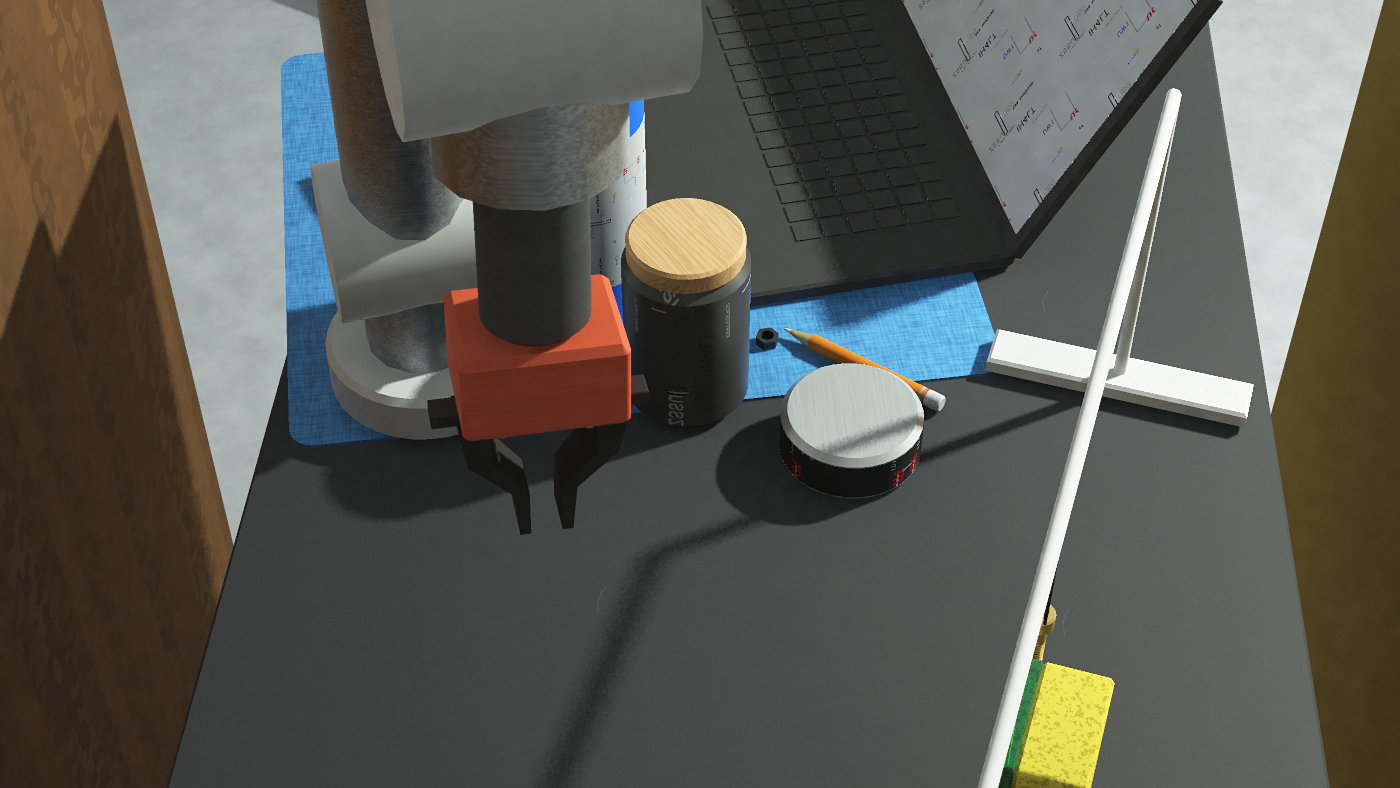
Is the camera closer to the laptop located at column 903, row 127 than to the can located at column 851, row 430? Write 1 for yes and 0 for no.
0
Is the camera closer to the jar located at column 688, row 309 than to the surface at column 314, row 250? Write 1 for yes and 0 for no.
1
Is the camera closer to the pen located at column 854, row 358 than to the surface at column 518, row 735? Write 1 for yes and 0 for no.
0
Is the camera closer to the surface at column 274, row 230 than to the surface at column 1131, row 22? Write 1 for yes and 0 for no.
0
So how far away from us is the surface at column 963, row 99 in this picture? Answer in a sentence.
The estimated depth of the surface at column 963, row 99 from the camera is 150 cm.
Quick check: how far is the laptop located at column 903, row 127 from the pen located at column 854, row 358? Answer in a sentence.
A straight line from the laptop located at column 903, row 127 to the pen located at column 854, row 358 would be 23 cm long.
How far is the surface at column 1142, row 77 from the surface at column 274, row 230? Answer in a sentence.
The Euclidean distance from the surface at column 1142, row 77 to the surface at column 274, row 230 measures 164 cm.
